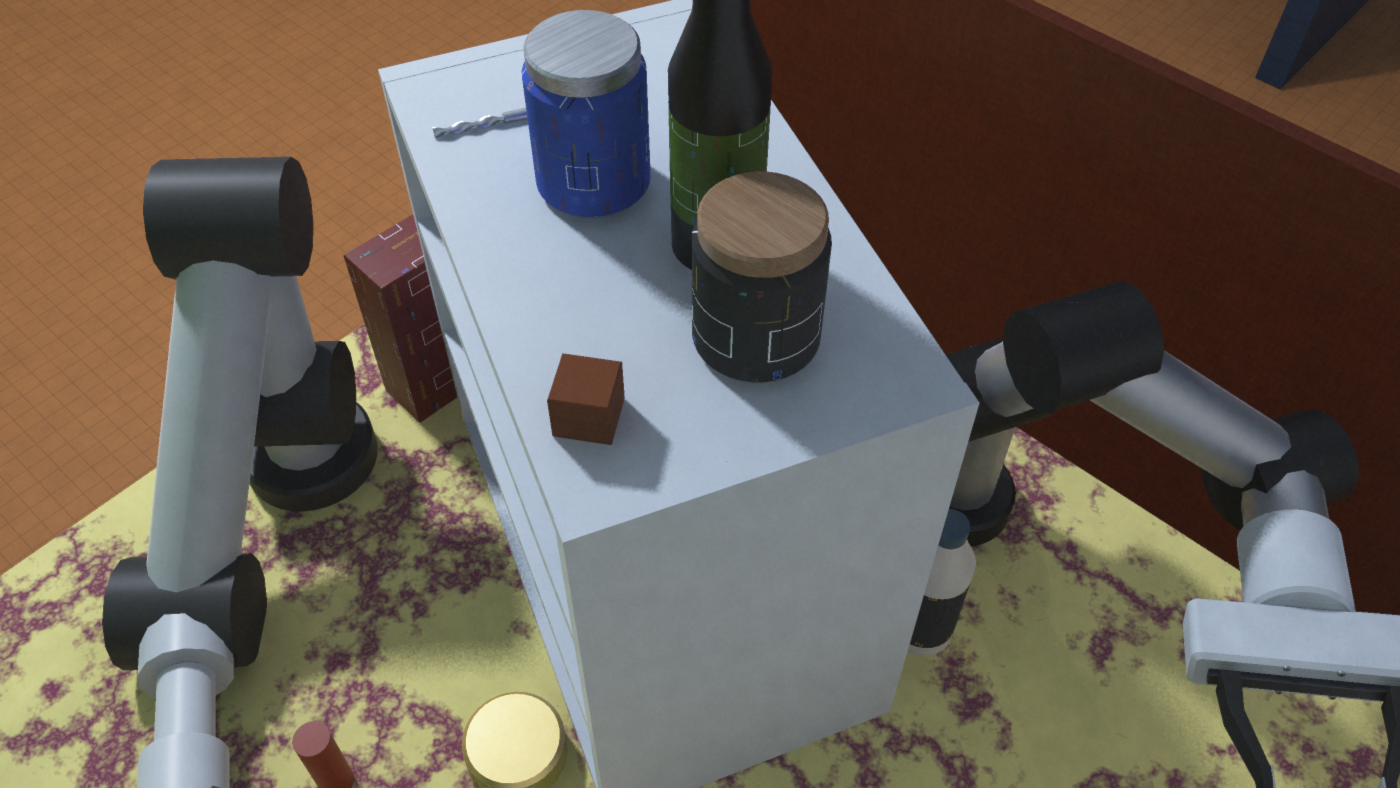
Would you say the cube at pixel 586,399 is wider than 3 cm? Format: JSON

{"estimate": true}

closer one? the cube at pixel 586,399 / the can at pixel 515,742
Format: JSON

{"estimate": "cube"}

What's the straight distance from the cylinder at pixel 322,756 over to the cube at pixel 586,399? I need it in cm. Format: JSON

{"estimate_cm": 45.7}

